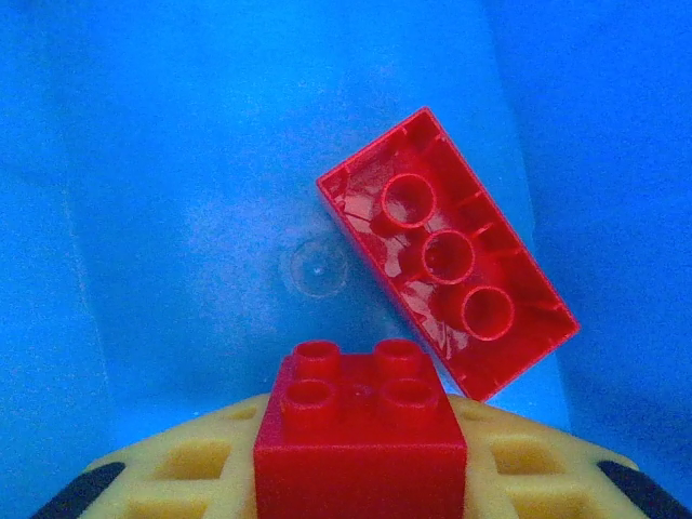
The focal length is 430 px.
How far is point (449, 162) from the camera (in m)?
0.10
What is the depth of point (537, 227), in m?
0.12
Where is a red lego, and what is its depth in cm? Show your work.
Pixel: (361, 440)
Edge pixels: (260, 429), (458, 429)
Apparent size = 458 − 260 = 198 px
Actual size ≈ 3.0 cm
Distance = focal length × actual size / apparent size = 430 × 3.0 / 198 = 6.5 cm
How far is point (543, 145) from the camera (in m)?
0.12
